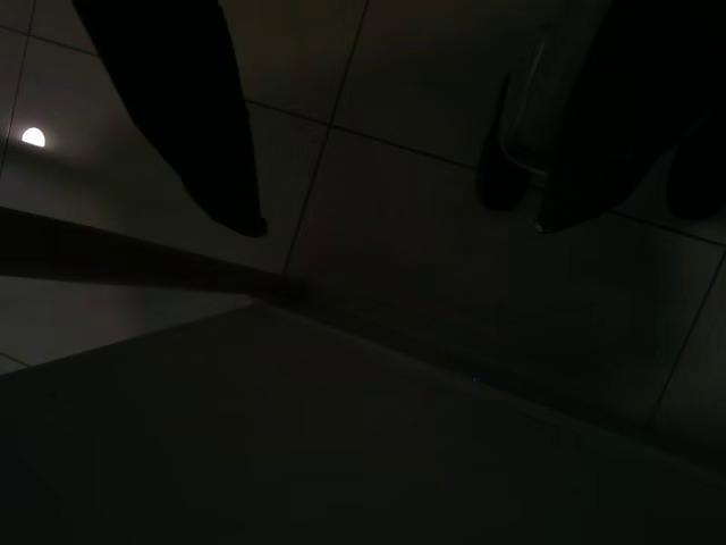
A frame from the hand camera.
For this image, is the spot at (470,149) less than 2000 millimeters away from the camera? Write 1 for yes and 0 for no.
1

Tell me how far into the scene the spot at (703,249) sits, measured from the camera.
Depth: 578 millimeters.

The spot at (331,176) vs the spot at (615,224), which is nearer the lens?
The spot at (615,224) is nearer.

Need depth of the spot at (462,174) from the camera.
About 636 millimeters.

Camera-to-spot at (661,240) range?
Roughly 587 millimeters.

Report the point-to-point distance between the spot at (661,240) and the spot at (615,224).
Straight line: 62 millimeters.

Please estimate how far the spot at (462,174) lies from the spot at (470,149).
Straight line: 36 millimeters.

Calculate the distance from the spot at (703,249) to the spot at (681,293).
63 millimeters or so.

